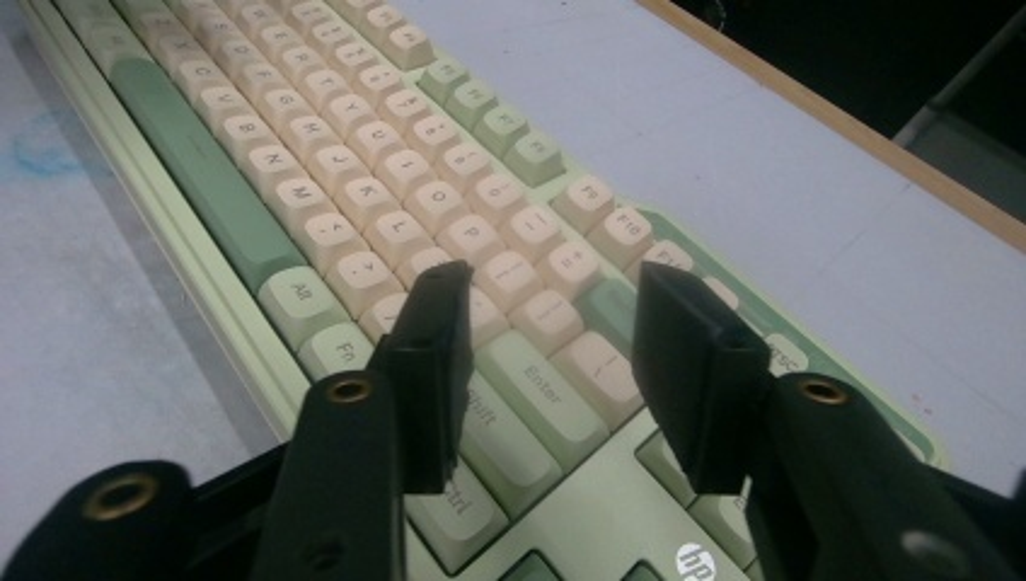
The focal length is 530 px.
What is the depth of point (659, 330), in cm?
9.1
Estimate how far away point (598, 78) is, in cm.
33.1
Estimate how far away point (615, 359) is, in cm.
15.2
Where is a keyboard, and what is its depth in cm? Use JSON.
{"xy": [330, 163], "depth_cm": 18.1}
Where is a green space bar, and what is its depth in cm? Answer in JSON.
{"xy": [255, 243], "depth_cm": 15.5}
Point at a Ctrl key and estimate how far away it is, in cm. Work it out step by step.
Position in the image: (458, 516)
Edge pixels: (424, 539), (487, 495)
Span in pixels = √((487 - 424)² + (539 - 495)²) = 77 px
True span ≈ 1.7 cm
Depth = focal length × true span / span in pixels = 530 × 1.7 / 77 = 11.7 cm
